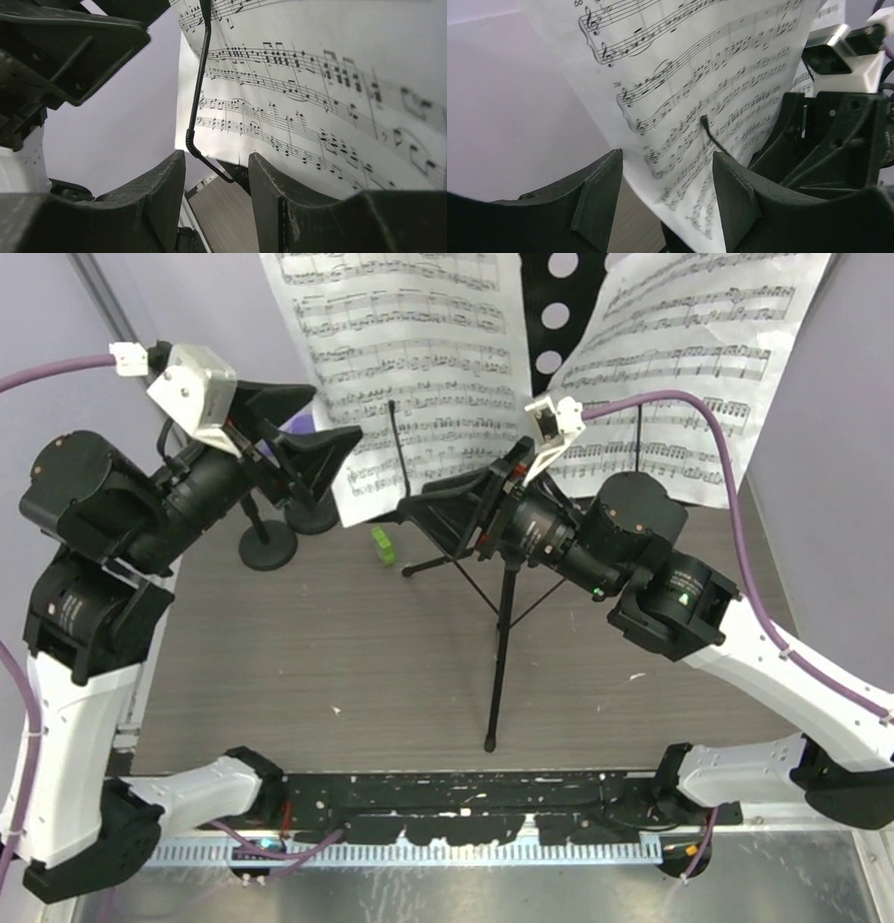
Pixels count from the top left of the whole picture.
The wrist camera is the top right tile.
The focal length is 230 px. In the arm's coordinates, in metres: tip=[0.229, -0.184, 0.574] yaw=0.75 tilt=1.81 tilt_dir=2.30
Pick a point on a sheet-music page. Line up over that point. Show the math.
Sheet-music page: at (700, 79)
Going straight down, the gripper lands at: (674, 210)
Error right in the image ≈ 0.027 m
Error up in the image ≈ 0.048 m
Image right, in the arm's axes = (cos(yaw), sin(yaw)) = (cos(0.75), sin(0.75)) = (0.732, 0.682)
Image up, in the arm's axes = (-sin(yaw), cos(yaw)) = (-0.682, 0.732)
Move = error right * image right + error up * image up = 0.027 * (0.732, 0.682) + 0.048 * (-0.682, 0.732) = (-0.013, 0.054) m
New position = tip + move = (0.229, -0.184) + (-0.013, 0.054) = (0.216, -0.130) m
Distance to move = sqrt((-0.013)^2 + 0.054^2) = 0.056 m
Lined up to begin with (within 0.02 m)? 0.056 >= 0.02, so no
